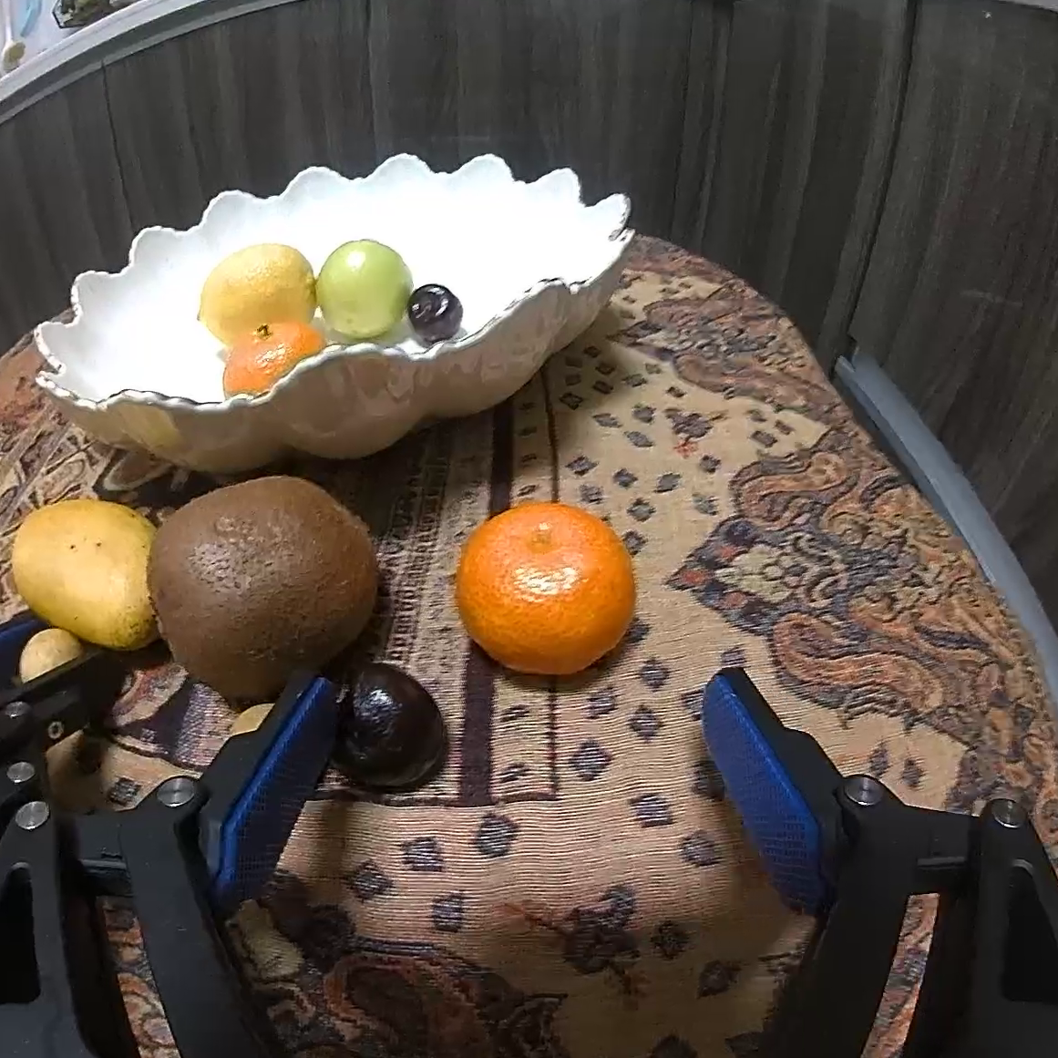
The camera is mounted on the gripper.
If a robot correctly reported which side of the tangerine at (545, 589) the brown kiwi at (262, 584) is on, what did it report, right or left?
left
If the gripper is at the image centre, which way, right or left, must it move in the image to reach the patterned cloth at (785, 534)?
right
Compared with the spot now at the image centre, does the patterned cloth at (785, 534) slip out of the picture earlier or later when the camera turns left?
earlier
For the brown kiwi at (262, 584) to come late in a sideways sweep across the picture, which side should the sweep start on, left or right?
right
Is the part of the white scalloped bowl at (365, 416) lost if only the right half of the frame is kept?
yes
